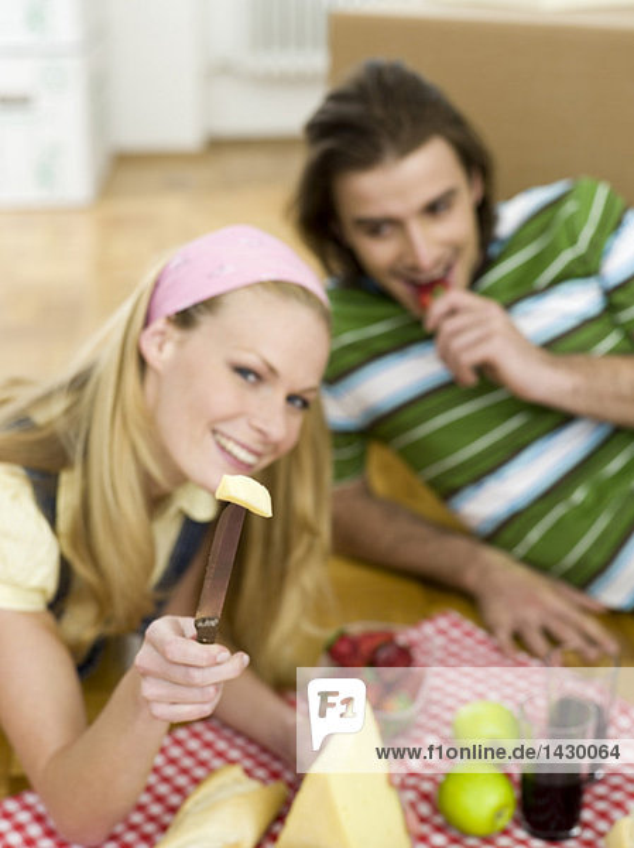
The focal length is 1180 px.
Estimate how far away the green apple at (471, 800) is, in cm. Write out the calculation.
Opposite edges: (437, 804), (516, 804)
Real span ≈ 8.1 cm
Apparent span = 516 - 437 = 79 px
Depth = focal length × real span / apparent span = 1180 × 8.1 / 79 = 121.0 cm
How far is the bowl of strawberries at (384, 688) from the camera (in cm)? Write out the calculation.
Opposite edges: (335, 635), (410, 728)
Real span ≈ 15.0 cm
Apparent span = √((410 - 335)² + (728 - 635)²) = 119 px
Depth = focal length × real span / apparent span = 1180 × 15.0 / 119 = 148.7 cm
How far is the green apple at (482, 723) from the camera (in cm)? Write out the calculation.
Opposite edges: (452, 724), (518, 722)
Real span ≈ 7.2 cm
Apparent span = √((518 - 452)² + (724 - 722)²) = 66 px
Depth = focal length × real span / apparent span = 1180 × 7.2 / 66 = 128.7 cm
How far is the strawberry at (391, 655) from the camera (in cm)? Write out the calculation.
Opposite edges: (370, 658), (413, 658)
Real span ≈ 5.4 cm
Apparent span = 413 - 370 = 43 px
Depth = focal length × real span / apparent span = 1180 × 5.4 / 43 = 148.2 cm
